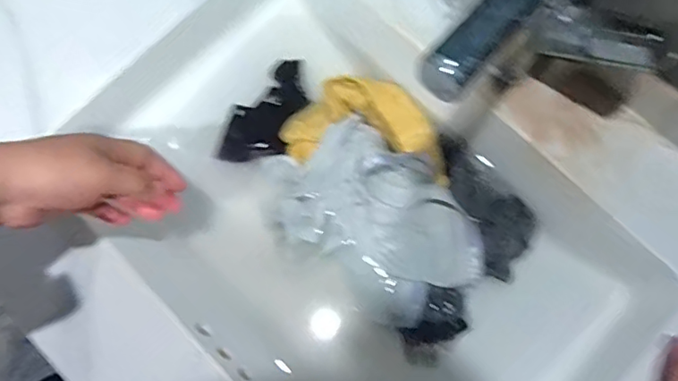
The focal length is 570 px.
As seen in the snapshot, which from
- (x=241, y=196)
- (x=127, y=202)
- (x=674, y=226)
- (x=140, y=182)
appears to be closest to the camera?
(x=140, y=182)

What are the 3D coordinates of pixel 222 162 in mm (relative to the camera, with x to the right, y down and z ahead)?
(-126, -30, 615)

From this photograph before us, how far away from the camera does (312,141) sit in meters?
0.607

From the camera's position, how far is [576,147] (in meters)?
0.538

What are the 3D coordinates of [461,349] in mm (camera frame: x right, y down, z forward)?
(124, 161, 579)

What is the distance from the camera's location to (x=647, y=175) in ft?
1.760

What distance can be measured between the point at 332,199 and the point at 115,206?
0.686 feet

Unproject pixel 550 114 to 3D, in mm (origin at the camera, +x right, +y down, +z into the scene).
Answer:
(201, -73, 543)

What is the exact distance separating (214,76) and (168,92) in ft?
0.181

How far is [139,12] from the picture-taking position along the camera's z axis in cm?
56.8

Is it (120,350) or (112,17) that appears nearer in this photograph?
(120,350)

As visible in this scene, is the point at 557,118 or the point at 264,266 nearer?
the point at 557,118

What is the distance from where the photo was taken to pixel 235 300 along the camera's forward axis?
59.7 centimetres

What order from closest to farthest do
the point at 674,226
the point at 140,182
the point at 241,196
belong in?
the point at 140,182, the point at 674,226, the point at 241,196

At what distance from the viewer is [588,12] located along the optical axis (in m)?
0.454

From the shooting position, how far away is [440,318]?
1.829 feet

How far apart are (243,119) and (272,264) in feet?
0.520

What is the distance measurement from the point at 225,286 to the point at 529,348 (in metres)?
0.313

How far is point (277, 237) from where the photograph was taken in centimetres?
60.7

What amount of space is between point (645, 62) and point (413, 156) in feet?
0.736

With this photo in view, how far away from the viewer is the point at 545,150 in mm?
542

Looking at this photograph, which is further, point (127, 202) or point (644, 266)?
point (644, 266)

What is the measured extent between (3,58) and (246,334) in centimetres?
37.4
